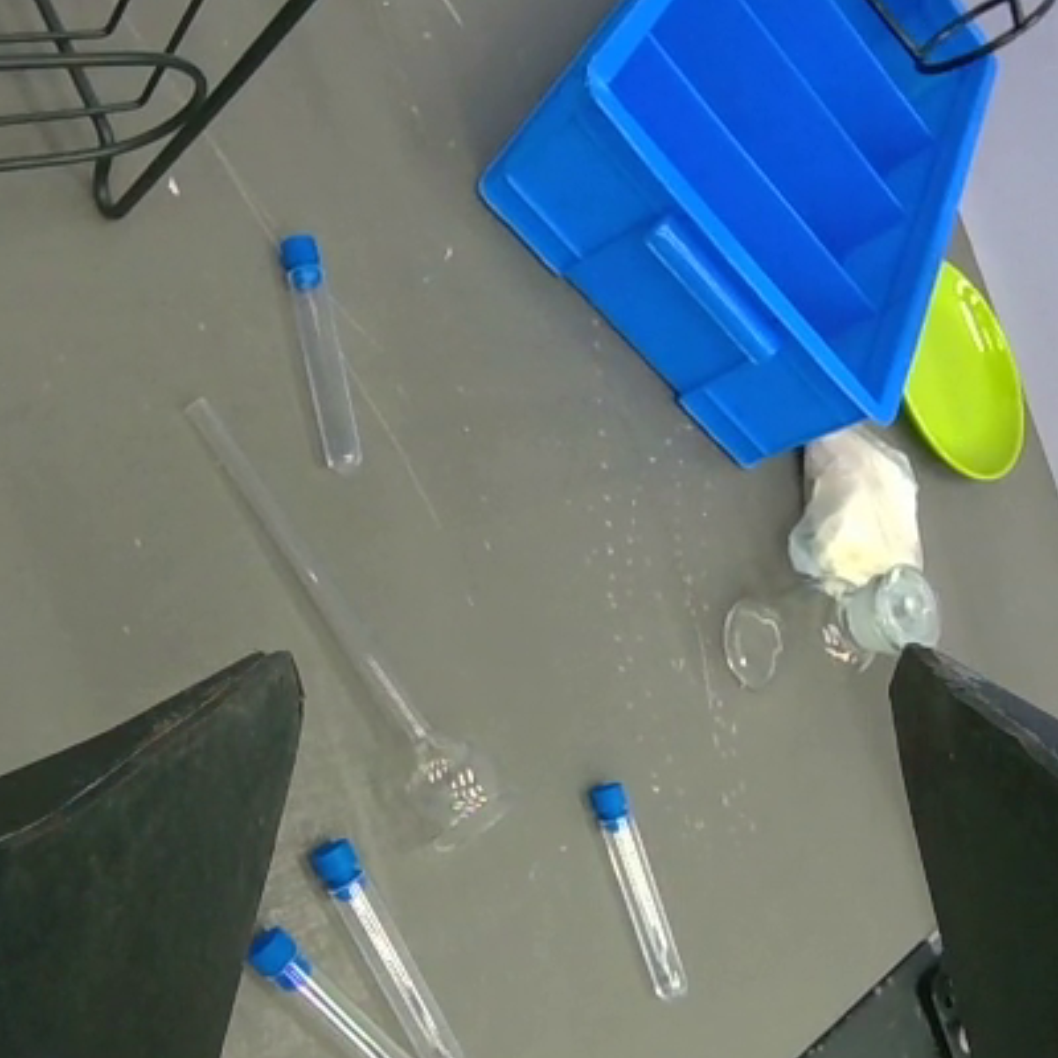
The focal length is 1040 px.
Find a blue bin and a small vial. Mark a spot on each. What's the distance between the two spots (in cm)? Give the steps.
Blue bin: pixel (739, 170), depth ≈ 48.6 cm
Small vial: pixel (609, 800), depth ≈ 40.3 cm
Difference across the image ≈ 28.3 cm
Depth difference = 48.6 − 40.3 = 8.3 cm
Distance = √(difference across the image² + depth difference²) = √(28.3² + 8.3²) = 29.5 cm
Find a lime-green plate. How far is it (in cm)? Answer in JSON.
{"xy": [961, 384], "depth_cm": 67.2}
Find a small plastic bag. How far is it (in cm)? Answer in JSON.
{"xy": [855, 530], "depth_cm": 52.7}
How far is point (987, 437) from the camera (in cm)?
67.1
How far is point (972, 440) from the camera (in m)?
0.661
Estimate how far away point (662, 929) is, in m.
0.411
